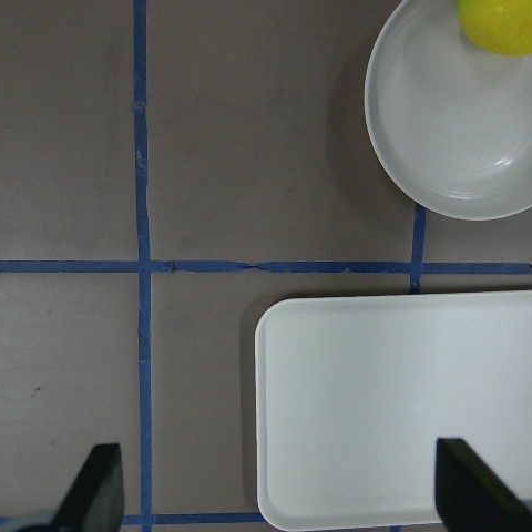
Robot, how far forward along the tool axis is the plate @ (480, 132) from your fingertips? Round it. 29 cm
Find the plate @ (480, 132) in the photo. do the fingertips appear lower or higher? lower
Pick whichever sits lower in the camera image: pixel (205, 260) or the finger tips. the finger tips
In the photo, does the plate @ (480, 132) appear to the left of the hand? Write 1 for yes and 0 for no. 0
